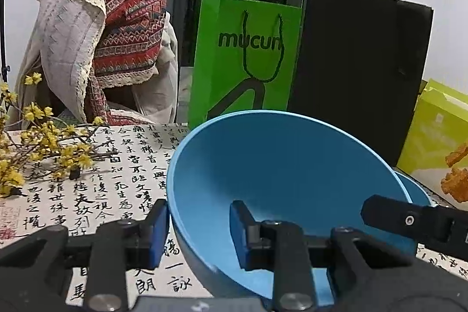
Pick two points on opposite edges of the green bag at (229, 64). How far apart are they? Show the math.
Real size ≈ 19.2 cm
Edge pixels: (195, 60), (294, 72)
Size in the image = √((294 − 195)² + (72 − 60)²) = 100 px
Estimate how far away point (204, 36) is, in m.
0.587
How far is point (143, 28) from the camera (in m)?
1.057
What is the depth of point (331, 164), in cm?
22.2
